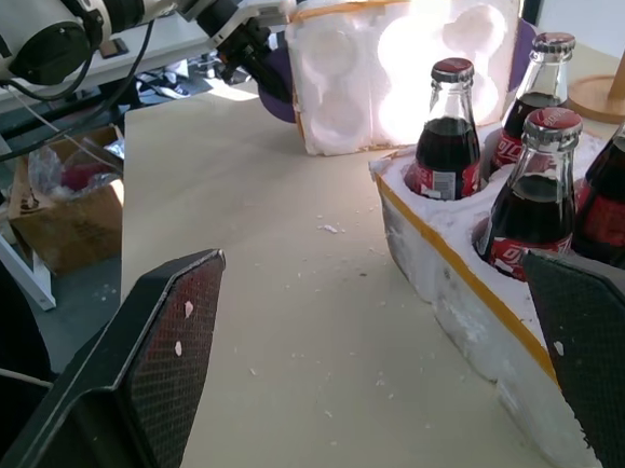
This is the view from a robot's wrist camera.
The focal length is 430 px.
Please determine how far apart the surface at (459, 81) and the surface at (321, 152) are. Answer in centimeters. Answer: 29.4 centimeters
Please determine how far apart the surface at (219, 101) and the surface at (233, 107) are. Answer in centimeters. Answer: 4.6 centimeters
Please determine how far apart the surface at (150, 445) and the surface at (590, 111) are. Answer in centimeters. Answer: 67.3 centimeters
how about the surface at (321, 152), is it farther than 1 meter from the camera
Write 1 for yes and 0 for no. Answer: 0
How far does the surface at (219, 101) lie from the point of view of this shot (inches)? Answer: Estimated at 29.9 inches.
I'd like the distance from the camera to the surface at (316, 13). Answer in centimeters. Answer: It's about 44.6 centimeters away.
